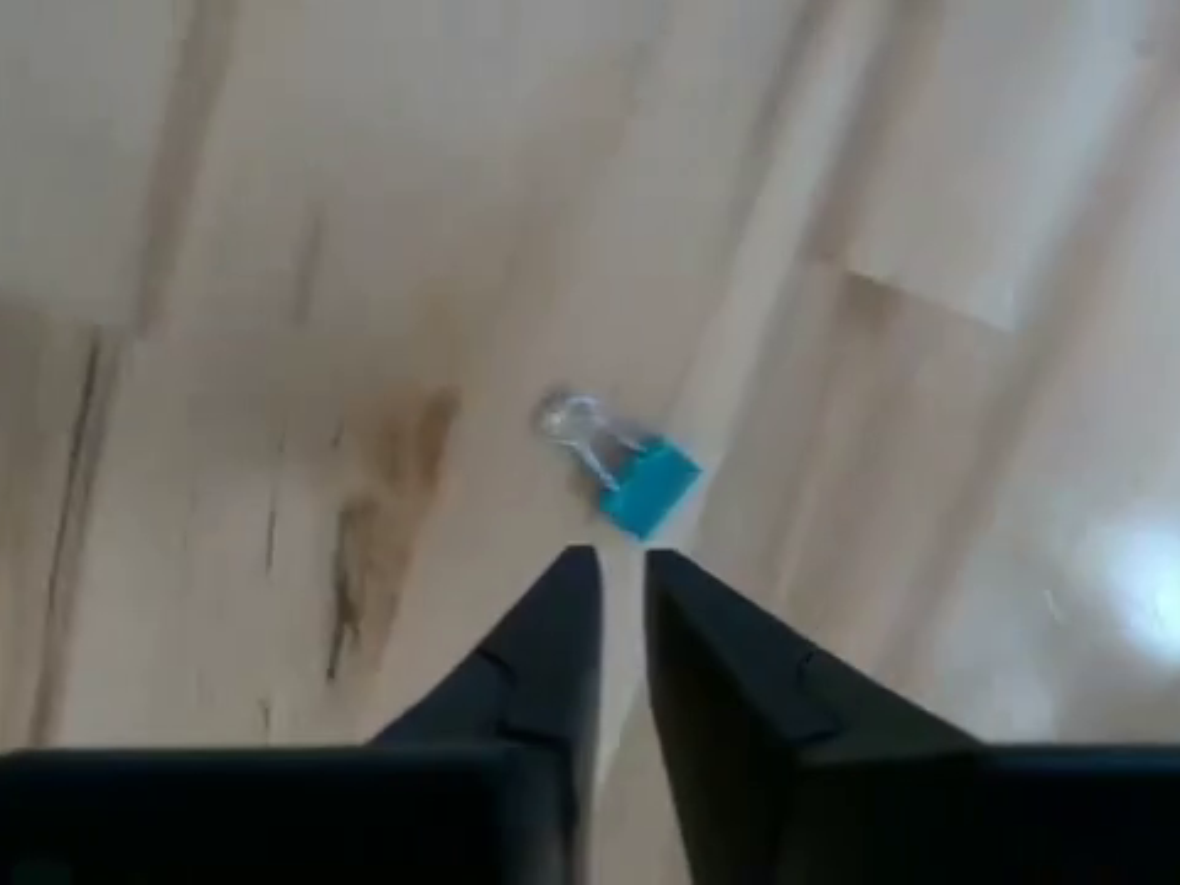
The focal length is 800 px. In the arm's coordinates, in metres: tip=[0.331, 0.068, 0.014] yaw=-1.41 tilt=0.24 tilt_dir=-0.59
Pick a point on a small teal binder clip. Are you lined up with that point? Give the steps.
Small teal binder clip: pixel (642, 468)
Going straight down, the gripper lands at: (596, 528)
Error right in the image ≈ 0.008 m
Error up in the image ≈ 0.010 m
Image right, in the arm's axes = (cos(yaw), sin(yaw)) = (cos(-1.41), sin(-1.41)) = (0.160, -0.987)
Image up, in the arm's axes = (-sin(yaw), cos(yaw)) = (0.987, 0.160)
Move = error right × image right + error up × image up = 0.008 × (0.160, -0.987) + 0.010 × (0.987, 0.160) = (0.011, -0.006) m
Target = tip + move = (0.331, 0.068) + (0.011, -0.006) = (0.342, 0.062) m
Distance to move = √(0.011² + (-0.006)²) = 0.013 m
Lined up (within 0.02 m)? 0.013 < 0.02, so yes
